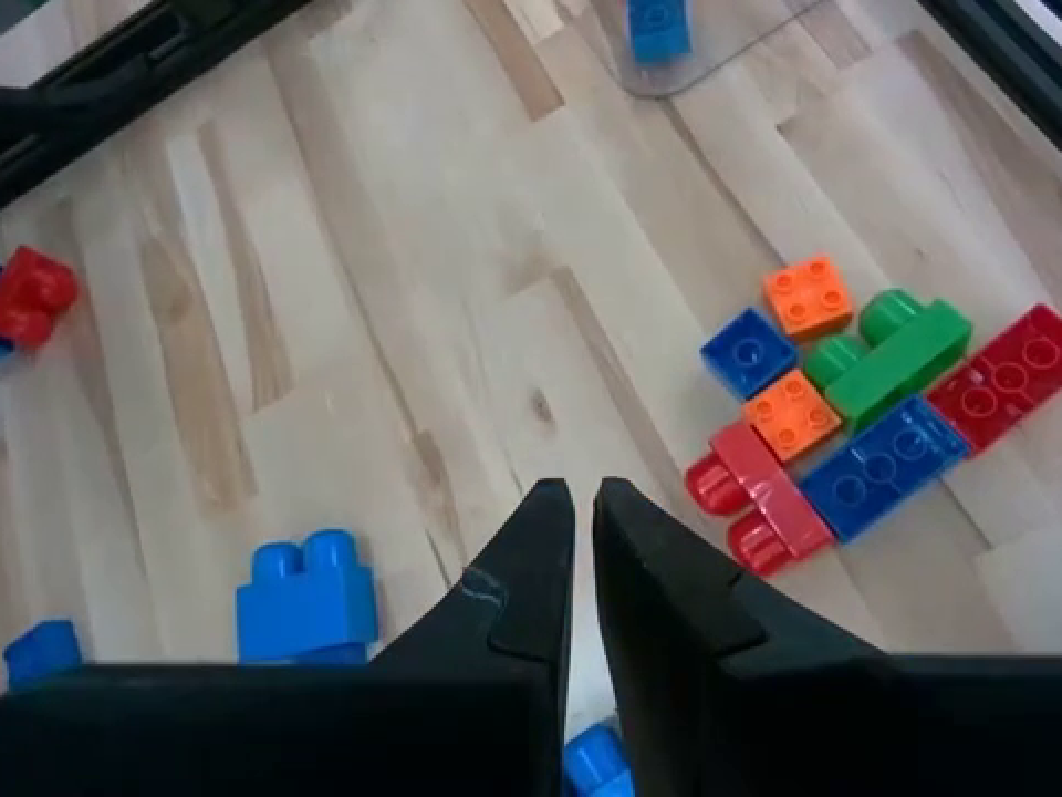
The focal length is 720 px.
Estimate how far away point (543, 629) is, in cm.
6.3
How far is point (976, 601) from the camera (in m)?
0.30
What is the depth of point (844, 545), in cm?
31.8
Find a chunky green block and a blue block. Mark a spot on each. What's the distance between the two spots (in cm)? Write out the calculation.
Chunky green block: at (919, 335), depth ≈ 30.2 cm
Blue block: at (910, 446), depth ≈ 30.2 cm
Gap across the image ≈ 4.7 cm
Depth gap = 30.2 - 30.2 = 0.0 cm
Distance = √(gap across the image² + depth gap²) = √(4.7² + 0.0²) = 4.7 cm
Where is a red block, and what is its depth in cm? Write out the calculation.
Location: (1038, 355)
Edges: (990, 344), (1037, 405)
Span in pixels = √((1037 - 990)² + (405 - 344)²) = 77 px
Actual span ≈ 3.1 cm
Distance = focal length × actual span / span in pixels = 720 × 3.1 / 77 = 29.0 cm
